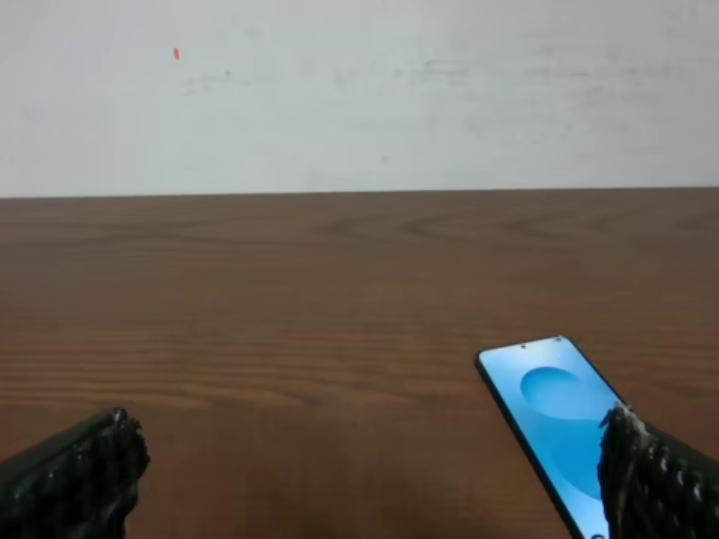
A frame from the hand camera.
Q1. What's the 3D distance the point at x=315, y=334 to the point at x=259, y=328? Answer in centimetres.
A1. 4.6 cm

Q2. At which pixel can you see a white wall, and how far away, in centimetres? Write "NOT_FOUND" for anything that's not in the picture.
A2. x=373, y=90, 55.1 cm

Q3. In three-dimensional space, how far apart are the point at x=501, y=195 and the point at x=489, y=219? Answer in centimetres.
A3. 7.3 cm

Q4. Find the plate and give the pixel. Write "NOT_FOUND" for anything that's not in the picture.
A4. NOT_FOUND

